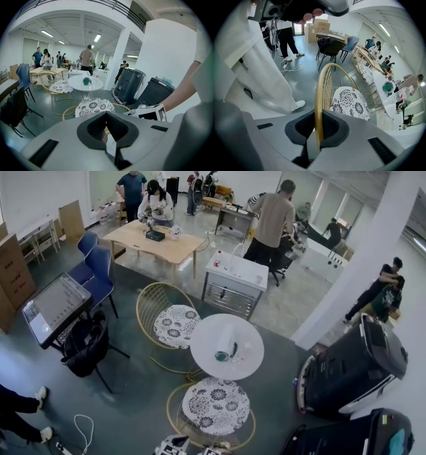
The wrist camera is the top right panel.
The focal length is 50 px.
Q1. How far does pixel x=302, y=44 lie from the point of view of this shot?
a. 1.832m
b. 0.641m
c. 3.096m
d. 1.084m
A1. a

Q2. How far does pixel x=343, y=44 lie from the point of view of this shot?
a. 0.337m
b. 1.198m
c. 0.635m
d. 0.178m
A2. c

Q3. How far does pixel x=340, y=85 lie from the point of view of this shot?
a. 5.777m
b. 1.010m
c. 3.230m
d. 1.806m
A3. b

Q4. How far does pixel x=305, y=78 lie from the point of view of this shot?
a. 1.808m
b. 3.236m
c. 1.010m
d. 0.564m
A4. c

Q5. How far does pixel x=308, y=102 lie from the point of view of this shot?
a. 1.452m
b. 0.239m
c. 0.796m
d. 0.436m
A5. c

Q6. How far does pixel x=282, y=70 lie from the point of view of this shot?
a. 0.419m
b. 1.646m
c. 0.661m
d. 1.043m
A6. d

